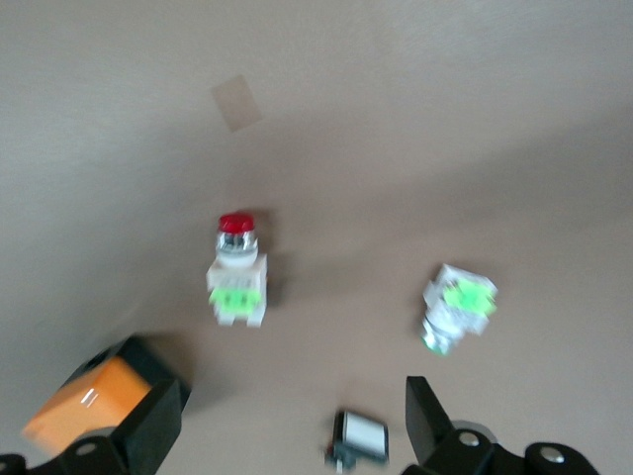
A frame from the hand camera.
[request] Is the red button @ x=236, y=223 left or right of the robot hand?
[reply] Left.
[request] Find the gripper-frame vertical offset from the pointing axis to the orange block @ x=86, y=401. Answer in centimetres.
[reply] Down by 5.6 centimetres.
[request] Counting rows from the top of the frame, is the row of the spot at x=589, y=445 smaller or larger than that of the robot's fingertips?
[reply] Larger.
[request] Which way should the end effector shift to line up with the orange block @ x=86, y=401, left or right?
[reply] Left.
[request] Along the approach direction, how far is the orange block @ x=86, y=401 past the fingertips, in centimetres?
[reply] Around 9.3 centimetres.
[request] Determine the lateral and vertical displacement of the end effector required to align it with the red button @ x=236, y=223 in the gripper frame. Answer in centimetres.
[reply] Left by 4.5 centimetres / up by 6.6 centimetres.
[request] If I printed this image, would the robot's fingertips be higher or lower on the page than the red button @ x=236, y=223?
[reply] Lower.
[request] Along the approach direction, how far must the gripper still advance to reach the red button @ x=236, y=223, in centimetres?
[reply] Around 9.9 centimetres.
